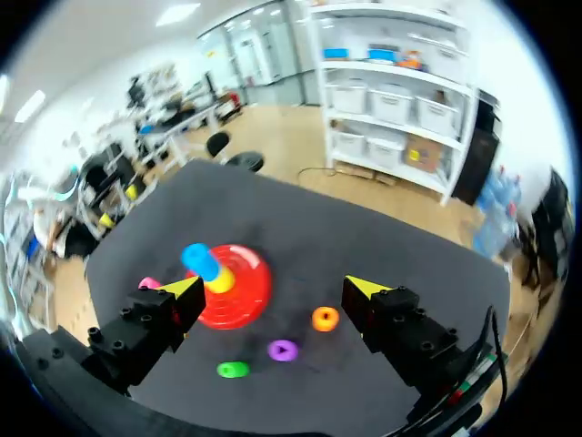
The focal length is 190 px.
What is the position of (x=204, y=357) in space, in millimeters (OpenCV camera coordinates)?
(-132, 252, 246)

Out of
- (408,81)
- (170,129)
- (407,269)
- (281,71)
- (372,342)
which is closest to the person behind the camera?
(372,342)

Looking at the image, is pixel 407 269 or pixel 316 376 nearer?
pixel 316 376

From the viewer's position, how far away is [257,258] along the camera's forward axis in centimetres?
35.2

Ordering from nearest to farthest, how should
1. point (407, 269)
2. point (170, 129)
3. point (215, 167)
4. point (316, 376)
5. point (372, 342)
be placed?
point (372, 342)
point (316, 376)
point (407, 269)
point (215, 167)
point (170, 129)

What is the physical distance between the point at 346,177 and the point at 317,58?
104.2 cm

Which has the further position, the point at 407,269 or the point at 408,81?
the point at 408,81

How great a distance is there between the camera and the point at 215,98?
3.421 meters

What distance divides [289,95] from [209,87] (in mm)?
1793

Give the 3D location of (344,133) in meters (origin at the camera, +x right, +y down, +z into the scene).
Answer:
(0.521, -0.645, 1.410)

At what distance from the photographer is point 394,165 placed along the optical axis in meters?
1.283

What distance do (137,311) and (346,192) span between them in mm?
1583

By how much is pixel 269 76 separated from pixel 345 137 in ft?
10.365

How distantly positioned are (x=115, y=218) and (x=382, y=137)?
3.031 m

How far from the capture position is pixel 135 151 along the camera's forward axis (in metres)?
3.079

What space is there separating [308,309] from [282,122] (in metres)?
2.993

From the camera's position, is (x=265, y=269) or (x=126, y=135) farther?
(x=126, y=135)

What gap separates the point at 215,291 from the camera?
0.306m

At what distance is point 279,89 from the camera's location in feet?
11.577

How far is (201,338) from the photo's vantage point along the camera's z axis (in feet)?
0.895

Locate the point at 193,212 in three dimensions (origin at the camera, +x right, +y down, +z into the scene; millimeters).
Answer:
(-250, -1, 517)

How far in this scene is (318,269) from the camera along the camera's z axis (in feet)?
1.106

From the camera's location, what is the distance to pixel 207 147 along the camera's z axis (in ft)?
4.245
